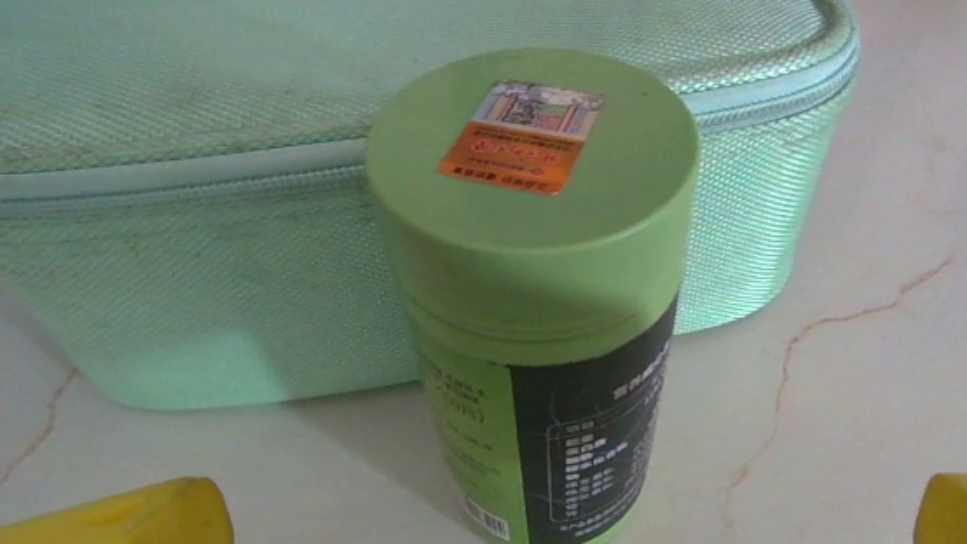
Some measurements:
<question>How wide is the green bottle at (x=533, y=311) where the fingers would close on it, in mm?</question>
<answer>44 mm.</answer>
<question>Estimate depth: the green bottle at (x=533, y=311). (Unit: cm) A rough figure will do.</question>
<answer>9 cm.</answer>
